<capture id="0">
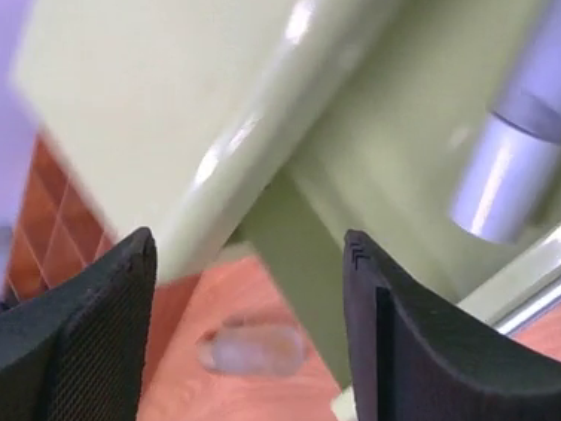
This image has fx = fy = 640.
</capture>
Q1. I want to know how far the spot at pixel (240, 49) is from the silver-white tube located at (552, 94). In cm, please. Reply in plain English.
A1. About 11.7 cm.

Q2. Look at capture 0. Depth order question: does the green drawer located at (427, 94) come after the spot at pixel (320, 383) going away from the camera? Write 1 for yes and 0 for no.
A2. 0

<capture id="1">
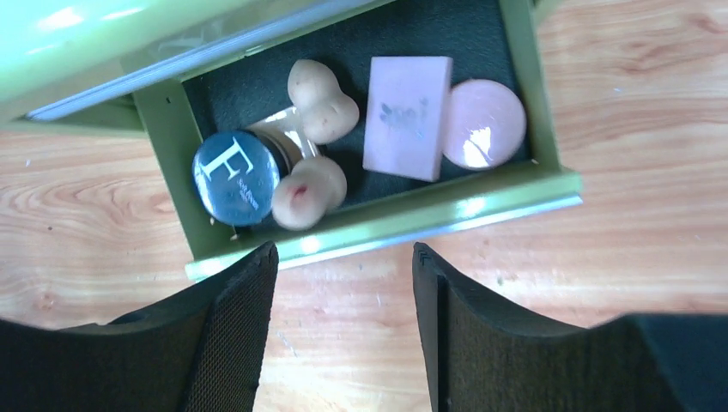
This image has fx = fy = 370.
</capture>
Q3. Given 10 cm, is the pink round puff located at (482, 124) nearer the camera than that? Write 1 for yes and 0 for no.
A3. 0

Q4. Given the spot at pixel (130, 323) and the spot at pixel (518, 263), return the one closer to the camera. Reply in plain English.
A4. Going with the spot at pixel (130, 323).

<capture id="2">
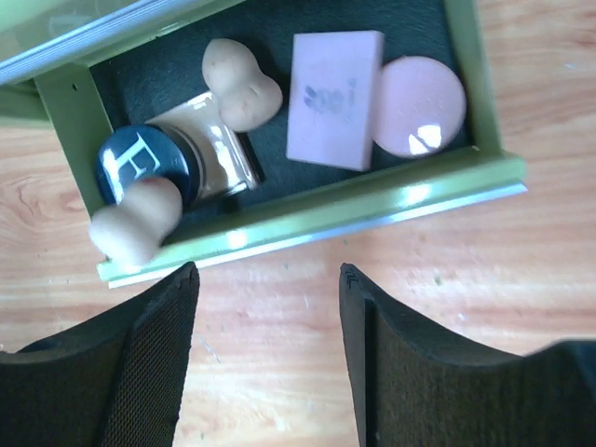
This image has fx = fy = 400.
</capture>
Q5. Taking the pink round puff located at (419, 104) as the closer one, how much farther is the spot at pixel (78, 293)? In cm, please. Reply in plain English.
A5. Approximately 10.5 cm.

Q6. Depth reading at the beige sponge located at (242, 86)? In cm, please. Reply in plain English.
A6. I'd say 22.2 cm.

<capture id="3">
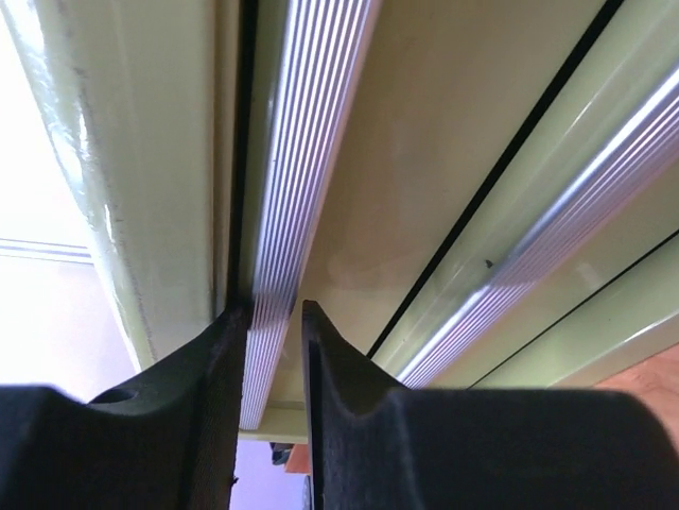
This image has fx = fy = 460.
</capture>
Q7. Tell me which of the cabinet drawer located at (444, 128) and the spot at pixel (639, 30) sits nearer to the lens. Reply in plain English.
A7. It looks like the spot at pixel (639, 30) is nearer.

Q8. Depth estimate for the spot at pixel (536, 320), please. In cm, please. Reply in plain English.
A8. Its depth is about 18.5 cm.

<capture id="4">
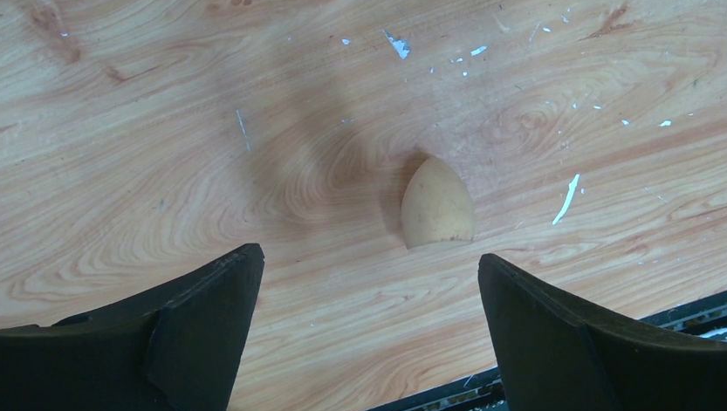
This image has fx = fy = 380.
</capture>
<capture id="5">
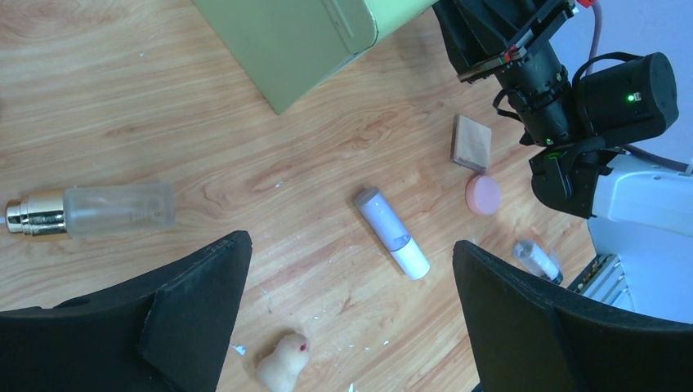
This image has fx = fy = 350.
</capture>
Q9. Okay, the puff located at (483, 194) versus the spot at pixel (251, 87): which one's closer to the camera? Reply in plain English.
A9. The spot at pixel (251, 87) is nearer the lens.

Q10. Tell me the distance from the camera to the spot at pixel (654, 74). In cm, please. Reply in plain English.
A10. The spot at pixel (654, 74) sits about 29.0 cm away.

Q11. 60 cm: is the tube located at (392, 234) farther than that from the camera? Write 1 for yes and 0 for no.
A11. 0

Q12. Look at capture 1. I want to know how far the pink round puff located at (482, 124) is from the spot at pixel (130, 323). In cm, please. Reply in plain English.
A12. Around 20.8 cm.

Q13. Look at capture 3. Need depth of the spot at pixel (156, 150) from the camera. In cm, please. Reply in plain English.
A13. I'd say 8.5 cm.

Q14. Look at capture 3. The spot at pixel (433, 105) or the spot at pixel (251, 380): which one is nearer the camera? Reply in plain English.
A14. The spot at pixel (433, 105) is closest.

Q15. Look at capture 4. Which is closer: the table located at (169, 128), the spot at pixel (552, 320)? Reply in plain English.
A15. That would be the spot at pixel (552, 320).

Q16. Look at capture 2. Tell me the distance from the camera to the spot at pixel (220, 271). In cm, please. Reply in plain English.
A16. Somewhere near 30.0 cm.

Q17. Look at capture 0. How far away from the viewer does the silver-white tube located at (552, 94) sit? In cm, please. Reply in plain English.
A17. Maybe 23.5 cm.

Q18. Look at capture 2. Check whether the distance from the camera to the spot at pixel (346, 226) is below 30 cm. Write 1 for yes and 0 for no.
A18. 1

